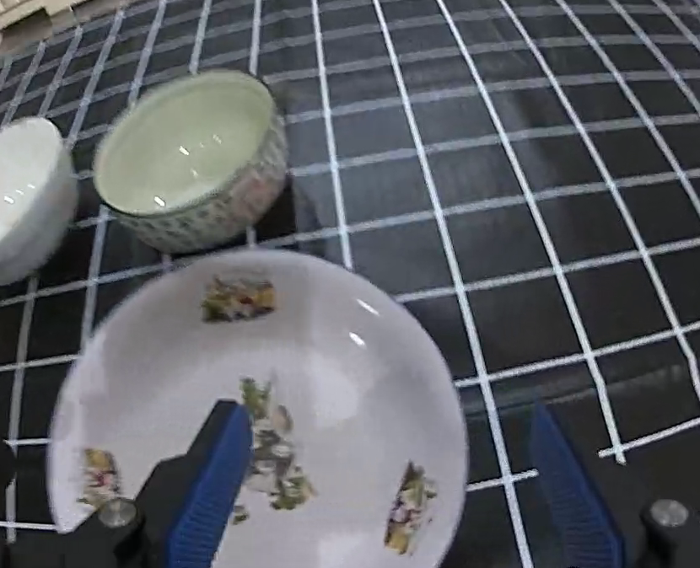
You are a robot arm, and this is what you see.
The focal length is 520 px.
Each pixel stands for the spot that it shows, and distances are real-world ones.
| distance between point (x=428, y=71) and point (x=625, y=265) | 182 mm |
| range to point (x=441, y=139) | 289 mm |
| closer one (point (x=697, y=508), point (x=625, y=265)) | point (x=697, y=508) |
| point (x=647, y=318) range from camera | 217 mm |
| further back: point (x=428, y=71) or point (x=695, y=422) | point (x=428, y=71) |
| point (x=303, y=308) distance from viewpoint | 224 mm |
